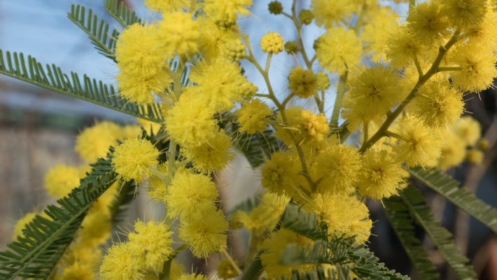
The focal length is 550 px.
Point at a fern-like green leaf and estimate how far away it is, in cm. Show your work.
Pixel: (95, 30)
Endpoints: (71, 5), (115, 61)
Apparent size = sqrt((115 - 71)**2 + (61 - 5)**2) = 71 px
True size ~ 1.5 cm
Depth = focal length * true size / apparent size = 550 * 1.5 / 71 = 11.6 cm
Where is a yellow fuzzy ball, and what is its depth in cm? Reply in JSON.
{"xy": [135, 159], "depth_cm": 9.3}
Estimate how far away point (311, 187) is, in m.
0.100
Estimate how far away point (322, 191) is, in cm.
10.0
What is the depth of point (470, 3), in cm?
8.8
